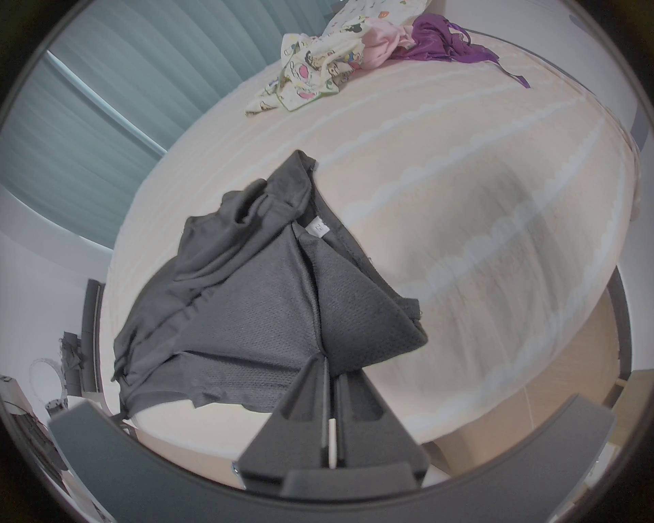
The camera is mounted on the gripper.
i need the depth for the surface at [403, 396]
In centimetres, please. ~8.5cm.
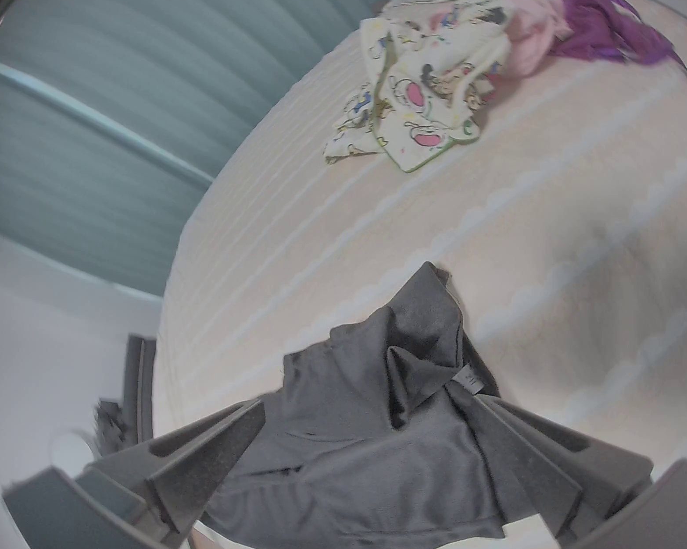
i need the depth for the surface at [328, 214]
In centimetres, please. ~29.5cm.
